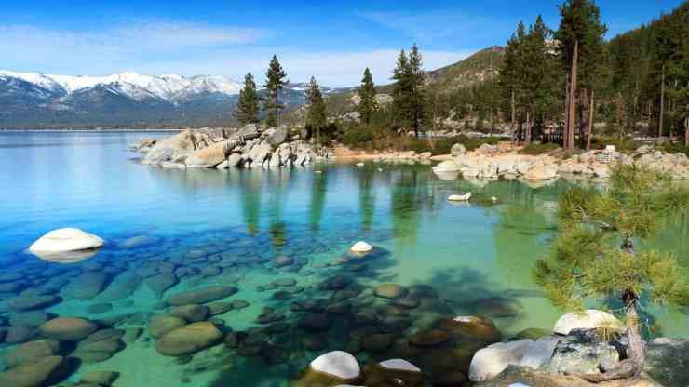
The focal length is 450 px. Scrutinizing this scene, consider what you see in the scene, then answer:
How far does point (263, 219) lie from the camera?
22141 mm

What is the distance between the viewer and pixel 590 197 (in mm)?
6578

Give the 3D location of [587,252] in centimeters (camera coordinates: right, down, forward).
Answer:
(333, 81, 624)

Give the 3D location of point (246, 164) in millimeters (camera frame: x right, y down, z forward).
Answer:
(-11086, -3310, 51312)

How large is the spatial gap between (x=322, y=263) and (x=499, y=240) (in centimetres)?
754

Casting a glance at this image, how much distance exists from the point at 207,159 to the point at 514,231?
37.6 metres

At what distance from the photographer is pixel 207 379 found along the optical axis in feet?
25.3

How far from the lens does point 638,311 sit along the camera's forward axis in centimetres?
1020

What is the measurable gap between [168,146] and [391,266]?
155 feet

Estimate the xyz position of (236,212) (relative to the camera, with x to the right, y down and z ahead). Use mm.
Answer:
(-5636, 1000, 23828)

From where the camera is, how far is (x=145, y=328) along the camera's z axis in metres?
9.66

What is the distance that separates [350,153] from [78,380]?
61230mm

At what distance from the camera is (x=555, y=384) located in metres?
6.01

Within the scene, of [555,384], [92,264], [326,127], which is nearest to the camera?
[555,384]

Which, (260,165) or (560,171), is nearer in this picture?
(560,171)

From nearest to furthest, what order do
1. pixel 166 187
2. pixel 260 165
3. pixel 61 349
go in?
pixel 61 349
pixel 166 187
pixel 260 165

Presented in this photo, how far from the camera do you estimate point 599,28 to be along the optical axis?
41.7m

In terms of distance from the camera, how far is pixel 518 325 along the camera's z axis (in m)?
9.83

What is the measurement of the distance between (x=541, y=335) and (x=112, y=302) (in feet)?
32.6

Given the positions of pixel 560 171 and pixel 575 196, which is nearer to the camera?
pixel 575 196

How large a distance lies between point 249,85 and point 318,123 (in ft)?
51.6

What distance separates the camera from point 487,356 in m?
7.41

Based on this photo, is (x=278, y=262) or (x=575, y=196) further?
(x=278, y=262)
